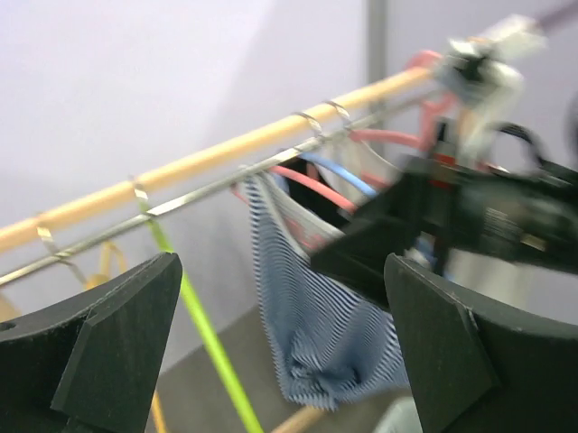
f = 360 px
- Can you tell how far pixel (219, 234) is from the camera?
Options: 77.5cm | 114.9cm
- 77.5cm
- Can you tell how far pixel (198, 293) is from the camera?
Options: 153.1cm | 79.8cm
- 79.8cm
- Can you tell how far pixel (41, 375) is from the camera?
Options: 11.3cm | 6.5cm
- 6.5cm
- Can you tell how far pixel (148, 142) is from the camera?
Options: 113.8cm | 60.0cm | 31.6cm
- 60.0cm
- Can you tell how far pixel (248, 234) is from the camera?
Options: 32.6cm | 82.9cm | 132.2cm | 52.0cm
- 82.9cm
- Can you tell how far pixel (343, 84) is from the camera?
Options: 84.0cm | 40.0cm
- 84.0cm
